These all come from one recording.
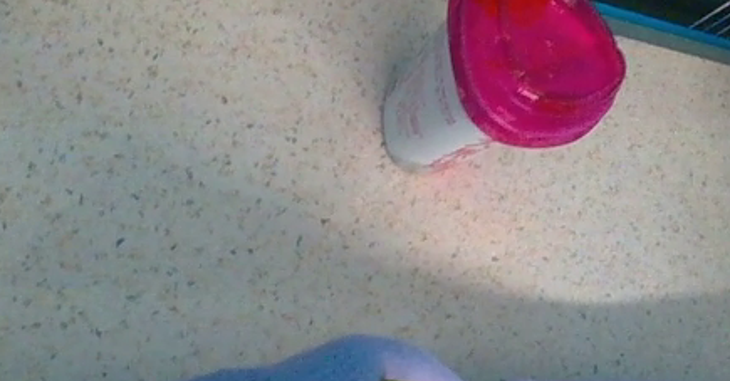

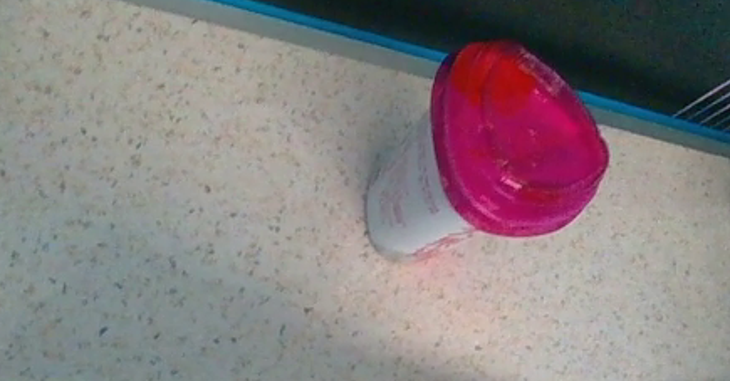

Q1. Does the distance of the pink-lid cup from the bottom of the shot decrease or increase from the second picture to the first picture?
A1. Increase.

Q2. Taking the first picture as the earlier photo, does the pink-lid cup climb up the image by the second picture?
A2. No.

